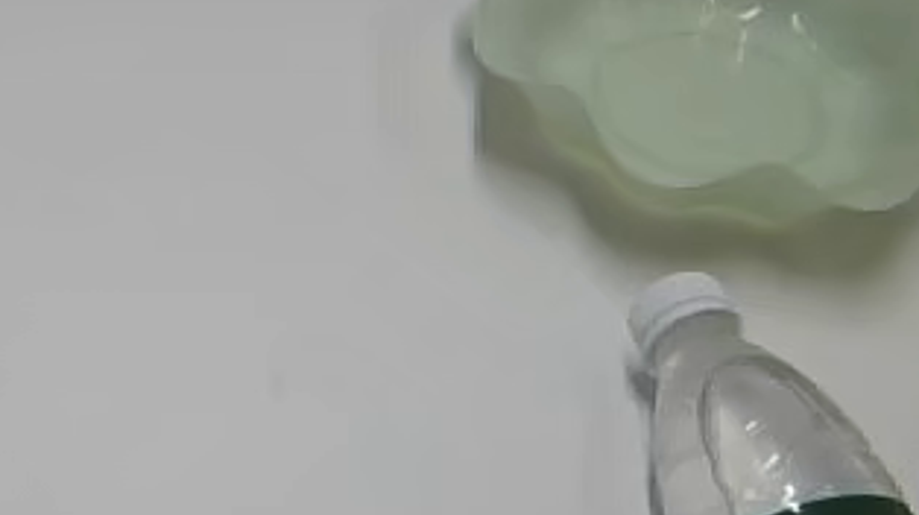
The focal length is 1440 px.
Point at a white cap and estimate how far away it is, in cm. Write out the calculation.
Pixel: (671, 299)
Edge pixels: (629, 330), (717, 284)
Apparent size = √((717 − 629)² + (330 − 284)²) = 99 px
Actual size ≈ 3.2 cm
Distance from the camera = focal length × actual size ÷ apparent size = 1440 × 3.2 ÷ 99 = 46.5 cm
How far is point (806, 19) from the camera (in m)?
0.588
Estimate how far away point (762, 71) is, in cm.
57.5
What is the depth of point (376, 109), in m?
0.551
